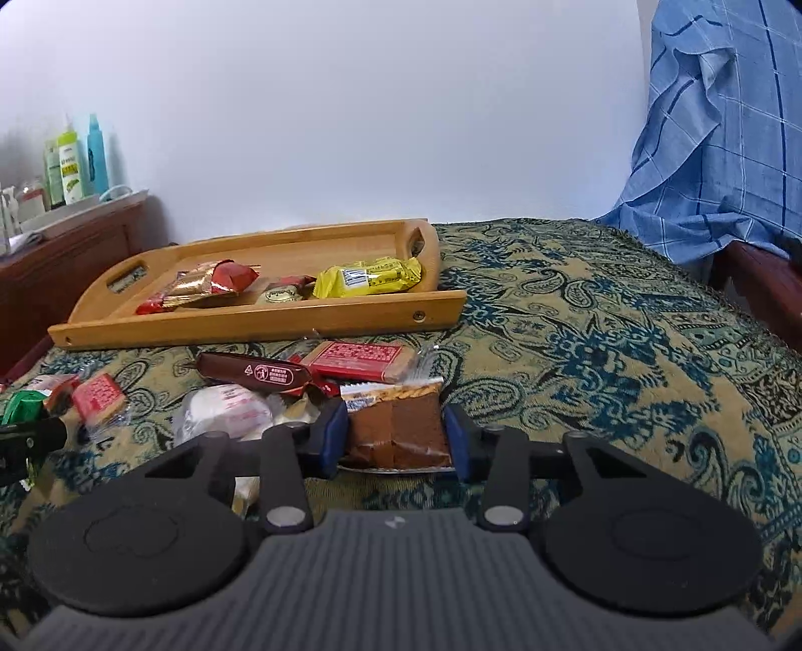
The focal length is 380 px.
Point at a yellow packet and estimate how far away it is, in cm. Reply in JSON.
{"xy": [385, 274], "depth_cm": 27.2}
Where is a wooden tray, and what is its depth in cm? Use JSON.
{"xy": [93, 324], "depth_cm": 24.2}
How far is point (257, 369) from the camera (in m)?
0.19
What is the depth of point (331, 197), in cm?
65.4
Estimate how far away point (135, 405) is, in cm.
18.9
